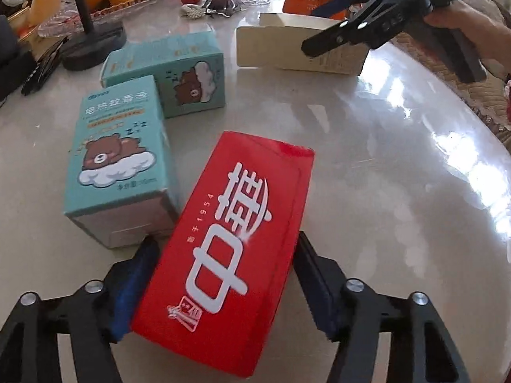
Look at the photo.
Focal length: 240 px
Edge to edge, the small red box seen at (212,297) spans 4.6 cm.
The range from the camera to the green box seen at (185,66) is 14.2 cm.
